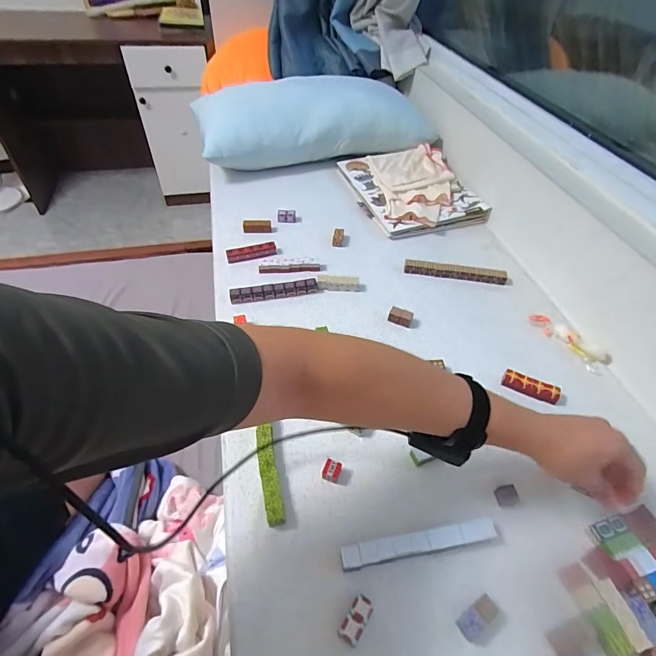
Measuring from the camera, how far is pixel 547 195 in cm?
92.1

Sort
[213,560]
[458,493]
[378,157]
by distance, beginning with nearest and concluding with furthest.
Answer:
[458,493], [213,560], [378,157]

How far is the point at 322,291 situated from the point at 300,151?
54.3 centimetres

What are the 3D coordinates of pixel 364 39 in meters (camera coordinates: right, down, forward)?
(0.127, -1.002, 1.359)

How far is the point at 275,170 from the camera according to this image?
114.9 cm

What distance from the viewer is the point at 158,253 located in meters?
1.33

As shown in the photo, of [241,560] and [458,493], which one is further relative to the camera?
[458,493]

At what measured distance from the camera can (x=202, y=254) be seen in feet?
4.29

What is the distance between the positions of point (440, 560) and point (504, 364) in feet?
1.13

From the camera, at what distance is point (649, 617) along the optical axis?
42.6 centimetres

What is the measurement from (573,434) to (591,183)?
59.4cm

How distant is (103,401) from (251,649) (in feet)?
1.08

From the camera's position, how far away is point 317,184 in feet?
3.65

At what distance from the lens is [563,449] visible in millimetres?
422

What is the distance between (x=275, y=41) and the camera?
1.33m

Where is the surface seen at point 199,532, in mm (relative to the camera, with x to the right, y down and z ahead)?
(-208, 330, 662)

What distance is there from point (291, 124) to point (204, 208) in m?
1.62

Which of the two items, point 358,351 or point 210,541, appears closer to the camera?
point 358,351

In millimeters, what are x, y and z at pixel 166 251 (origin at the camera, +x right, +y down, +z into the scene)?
(-534, -256, 1331)

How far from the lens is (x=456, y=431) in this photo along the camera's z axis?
41.7 centimetres

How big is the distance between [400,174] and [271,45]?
0.76 m

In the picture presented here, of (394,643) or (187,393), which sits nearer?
(187,393)

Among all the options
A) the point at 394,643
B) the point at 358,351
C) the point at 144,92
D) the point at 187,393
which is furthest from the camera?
the point at 144,92
